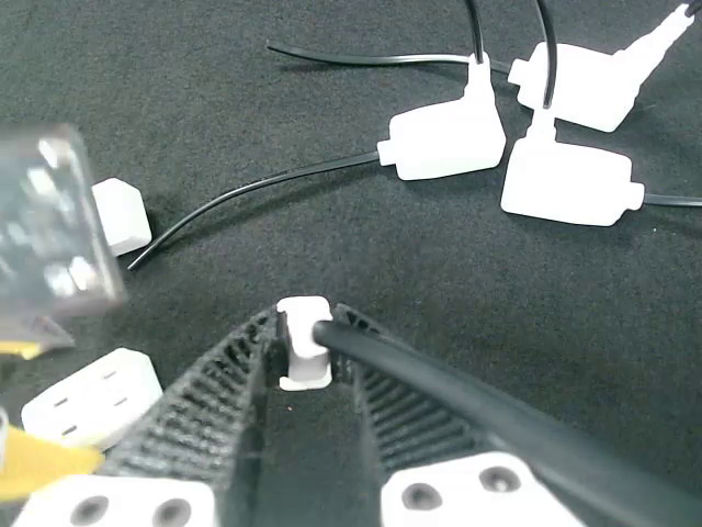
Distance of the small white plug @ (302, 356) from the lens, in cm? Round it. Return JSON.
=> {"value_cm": 12}
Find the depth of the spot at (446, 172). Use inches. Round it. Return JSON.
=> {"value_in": 9}
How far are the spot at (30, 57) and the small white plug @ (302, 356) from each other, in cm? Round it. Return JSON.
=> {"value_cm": 28}
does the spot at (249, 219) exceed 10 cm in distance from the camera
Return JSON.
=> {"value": true}
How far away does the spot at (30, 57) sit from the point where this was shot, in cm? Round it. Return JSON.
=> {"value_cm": 29}
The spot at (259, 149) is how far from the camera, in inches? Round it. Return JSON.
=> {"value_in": 10}
